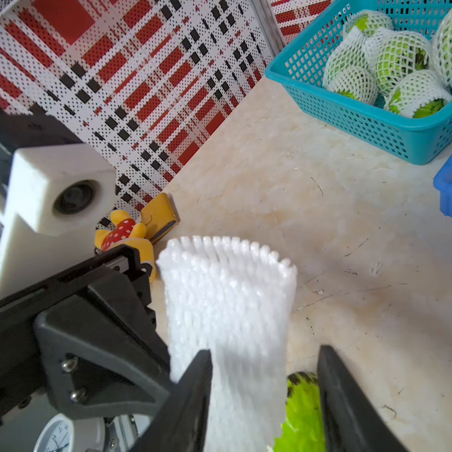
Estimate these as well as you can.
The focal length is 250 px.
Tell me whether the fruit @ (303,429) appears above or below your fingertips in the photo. In the photo, the fruit @ (303,429) is below the fingertips.
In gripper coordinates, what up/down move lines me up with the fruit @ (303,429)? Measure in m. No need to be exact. Shift 0.15 m down.
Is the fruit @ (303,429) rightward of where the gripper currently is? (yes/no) Yes.
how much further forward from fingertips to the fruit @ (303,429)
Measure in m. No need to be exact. It's 0.05 m.
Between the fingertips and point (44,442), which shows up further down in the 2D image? In the 2D image, point (44,442) appears further down.
